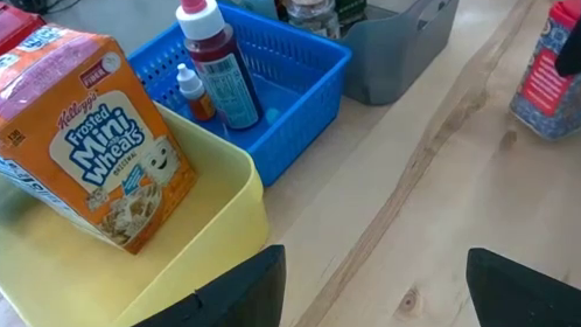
If someone crossed the small dropper seen at <190, 89> over to the gripper's opposite side, would it move right or left as seen by the camera?
right

In a selfie-style mirrored version of this photo, is the yellow tray seen at <142, 269> on the left side?
no

